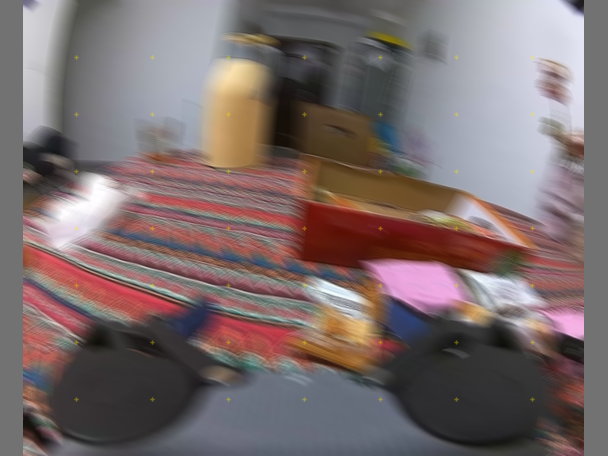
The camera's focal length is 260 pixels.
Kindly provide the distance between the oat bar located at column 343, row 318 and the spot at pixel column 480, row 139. 153.1 cm.
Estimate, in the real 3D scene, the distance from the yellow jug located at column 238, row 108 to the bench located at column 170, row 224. 30.5 cm.
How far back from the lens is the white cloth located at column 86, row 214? 24.6 cm.
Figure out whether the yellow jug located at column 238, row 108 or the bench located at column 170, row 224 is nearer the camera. The bench.
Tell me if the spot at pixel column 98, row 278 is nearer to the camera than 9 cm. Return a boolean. False
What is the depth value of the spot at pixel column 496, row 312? 21.9 cm.
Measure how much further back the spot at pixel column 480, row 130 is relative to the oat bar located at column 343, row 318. 98.1 cm.
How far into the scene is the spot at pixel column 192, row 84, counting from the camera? 223.5 cm.
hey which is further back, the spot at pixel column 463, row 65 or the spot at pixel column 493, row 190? The spot at pixel column 463, row 65.
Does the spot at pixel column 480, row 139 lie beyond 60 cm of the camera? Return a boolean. True
